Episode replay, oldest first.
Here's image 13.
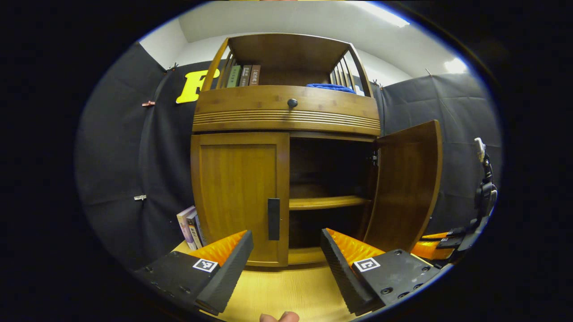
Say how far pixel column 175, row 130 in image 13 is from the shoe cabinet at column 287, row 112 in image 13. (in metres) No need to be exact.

0.79

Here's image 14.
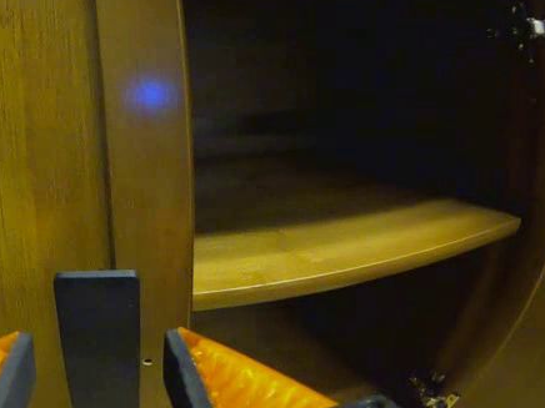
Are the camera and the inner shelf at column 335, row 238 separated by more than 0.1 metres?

yes

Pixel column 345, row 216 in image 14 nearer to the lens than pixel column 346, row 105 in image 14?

yes

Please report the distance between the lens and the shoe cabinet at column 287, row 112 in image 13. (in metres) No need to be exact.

0.36

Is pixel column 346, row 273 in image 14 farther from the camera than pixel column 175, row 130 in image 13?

no

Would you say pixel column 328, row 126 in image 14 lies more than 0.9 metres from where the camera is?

no

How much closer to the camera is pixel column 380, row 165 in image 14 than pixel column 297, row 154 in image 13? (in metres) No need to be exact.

0.28

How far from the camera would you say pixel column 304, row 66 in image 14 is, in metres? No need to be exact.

0.55

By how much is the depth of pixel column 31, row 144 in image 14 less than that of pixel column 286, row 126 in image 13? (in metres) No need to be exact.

0.22

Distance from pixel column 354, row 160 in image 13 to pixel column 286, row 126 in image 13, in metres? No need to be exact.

0.33

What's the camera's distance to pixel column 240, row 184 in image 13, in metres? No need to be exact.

0.37

